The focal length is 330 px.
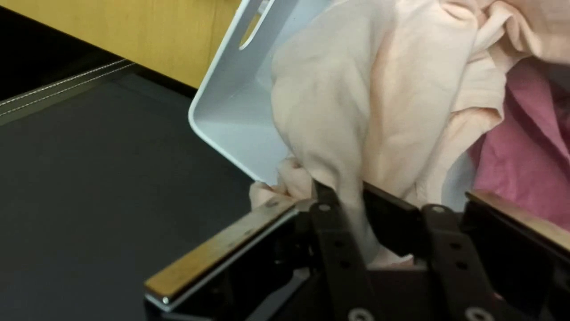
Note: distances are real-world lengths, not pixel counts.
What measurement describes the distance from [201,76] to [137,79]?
0.13 m

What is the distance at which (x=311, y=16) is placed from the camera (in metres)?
0.43

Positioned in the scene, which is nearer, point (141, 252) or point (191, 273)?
point (191, 273)

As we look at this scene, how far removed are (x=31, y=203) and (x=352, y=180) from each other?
42.0cm

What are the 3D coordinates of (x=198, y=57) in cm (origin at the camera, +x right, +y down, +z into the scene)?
(-13.7, -16.4, 51.5)

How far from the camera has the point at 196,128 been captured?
0.37m

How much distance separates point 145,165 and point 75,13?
0.30 meters

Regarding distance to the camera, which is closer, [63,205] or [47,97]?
[63,205]

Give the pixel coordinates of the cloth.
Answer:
[324,102]

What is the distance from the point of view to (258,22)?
36.5 centimetres

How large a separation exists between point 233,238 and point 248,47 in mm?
312

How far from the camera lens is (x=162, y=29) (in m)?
0.51

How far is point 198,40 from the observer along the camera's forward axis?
1.640ft

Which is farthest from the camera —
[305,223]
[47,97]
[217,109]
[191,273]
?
[47,97]

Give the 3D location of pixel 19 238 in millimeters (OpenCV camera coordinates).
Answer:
(-299, 86, 368)

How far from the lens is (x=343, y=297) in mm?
76

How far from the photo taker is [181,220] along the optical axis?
0.44m

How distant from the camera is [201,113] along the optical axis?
37.7 cm
